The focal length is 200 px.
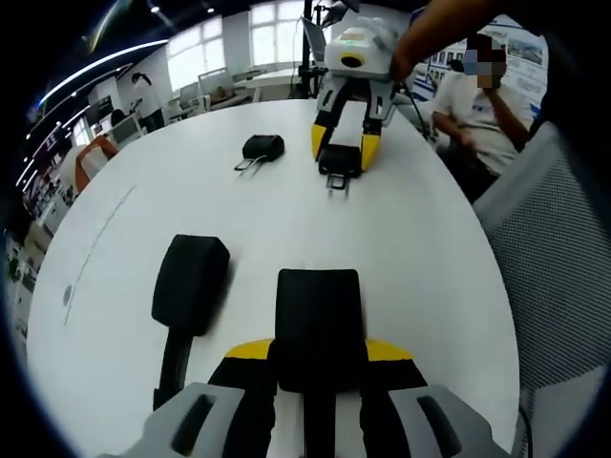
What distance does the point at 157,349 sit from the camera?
0.107 metres

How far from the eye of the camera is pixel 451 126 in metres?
0.549

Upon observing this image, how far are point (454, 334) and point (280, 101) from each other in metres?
0.666

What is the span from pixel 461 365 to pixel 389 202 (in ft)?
0.549

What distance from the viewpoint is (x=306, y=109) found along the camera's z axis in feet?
1.357

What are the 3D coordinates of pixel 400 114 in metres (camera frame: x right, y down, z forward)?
(0.227, -0.356, 0.421)

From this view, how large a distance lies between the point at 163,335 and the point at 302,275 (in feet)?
0.403

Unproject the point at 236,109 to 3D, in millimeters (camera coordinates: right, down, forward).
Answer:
(-240, -424, 478)

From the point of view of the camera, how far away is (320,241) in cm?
16.8

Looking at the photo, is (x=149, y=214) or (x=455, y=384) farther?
(x=149, y=214)

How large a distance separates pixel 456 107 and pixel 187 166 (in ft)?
3.083

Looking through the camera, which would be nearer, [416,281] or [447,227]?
[416,281]

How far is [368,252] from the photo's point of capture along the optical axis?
0.161 metres

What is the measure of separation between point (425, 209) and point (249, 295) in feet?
0.623

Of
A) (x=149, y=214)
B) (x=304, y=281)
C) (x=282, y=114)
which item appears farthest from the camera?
(x=282, y=114)

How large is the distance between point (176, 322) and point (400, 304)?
156mm

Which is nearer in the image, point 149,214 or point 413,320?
point 413,320

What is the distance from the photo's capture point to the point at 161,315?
0.342ft

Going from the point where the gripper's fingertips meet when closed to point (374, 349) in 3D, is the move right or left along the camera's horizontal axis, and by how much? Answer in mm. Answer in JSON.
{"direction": "right", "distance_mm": 26}

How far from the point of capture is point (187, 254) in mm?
127

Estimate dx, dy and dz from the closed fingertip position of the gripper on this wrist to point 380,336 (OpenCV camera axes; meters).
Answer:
(0.040, 0.000, 0.005)

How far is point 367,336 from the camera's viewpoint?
0.122 metres

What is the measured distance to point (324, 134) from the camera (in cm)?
22.8

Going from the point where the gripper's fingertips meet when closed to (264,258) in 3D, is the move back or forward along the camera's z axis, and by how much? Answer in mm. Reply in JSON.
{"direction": "forward", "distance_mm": 43}

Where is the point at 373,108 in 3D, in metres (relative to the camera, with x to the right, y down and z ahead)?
(0.071, -0.171, 0.198)

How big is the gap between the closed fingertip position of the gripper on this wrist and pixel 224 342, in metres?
0.065

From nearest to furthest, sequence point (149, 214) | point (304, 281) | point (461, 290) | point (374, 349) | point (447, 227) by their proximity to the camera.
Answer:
point (374, 349) < point (304, 281) < point (461, 290) < point (447, 227) < point (149, 214)
